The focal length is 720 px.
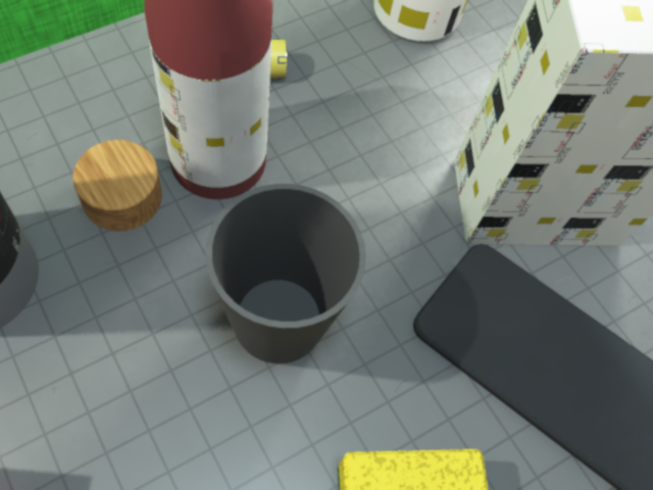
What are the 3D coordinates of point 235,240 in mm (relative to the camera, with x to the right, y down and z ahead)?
(-47, -2, 372)

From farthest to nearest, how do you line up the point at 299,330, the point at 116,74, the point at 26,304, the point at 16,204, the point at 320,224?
the point at 116,74 > the point at 16,204 > the point at 26,304 > the point at 320,224 > the point at 299,330

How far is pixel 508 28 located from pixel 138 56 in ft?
0.898

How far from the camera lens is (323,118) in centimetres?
49.2

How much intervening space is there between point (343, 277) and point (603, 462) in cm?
17.5

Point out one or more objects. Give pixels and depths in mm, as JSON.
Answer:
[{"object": "phone", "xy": [561, 371], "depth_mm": 417}, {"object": "cylinder", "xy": [117, 185], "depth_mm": 421}, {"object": "cup", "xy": [284, 267], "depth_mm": 419}]

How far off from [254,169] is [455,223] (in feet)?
0.435

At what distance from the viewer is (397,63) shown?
52.0cm

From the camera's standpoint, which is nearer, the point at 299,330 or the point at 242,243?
the point at 299,330

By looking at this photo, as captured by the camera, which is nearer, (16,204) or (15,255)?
(15,255)

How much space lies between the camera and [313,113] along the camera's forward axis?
493 millimetres

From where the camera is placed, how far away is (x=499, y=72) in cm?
40.0

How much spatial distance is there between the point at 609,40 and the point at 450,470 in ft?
0.700

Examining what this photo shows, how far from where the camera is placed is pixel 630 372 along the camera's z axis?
1.383 ft

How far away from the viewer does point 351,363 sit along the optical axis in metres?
0.415

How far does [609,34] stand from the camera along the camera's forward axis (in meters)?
0.307

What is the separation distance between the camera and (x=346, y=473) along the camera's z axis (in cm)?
35.9

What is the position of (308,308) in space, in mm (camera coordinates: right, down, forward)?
(-11, 37, 423)
